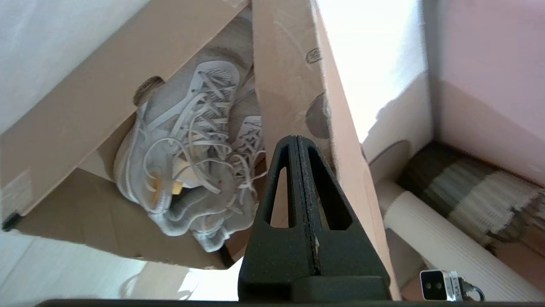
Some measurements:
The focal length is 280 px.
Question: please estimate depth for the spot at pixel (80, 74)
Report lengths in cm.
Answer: 24.5 cm.

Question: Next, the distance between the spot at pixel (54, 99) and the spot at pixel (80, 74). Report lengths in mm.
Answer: 31 mm.

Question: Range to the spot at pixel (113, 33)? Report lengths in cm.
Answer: 25.5 cm.

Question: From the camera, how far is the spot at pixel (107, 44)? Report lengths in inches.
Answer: 9.9 in.

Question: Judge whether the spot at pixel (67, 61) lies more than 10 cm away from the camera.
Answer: Yes.

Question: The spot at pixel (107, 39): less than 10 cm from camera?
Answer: No.

